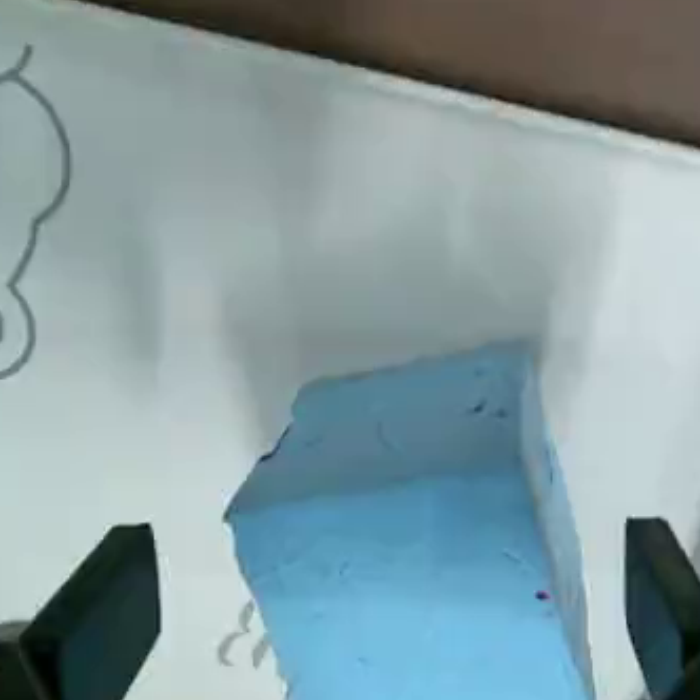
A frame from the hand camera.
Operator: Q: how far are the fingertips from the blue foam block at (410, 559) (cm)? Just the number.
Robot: 1.3
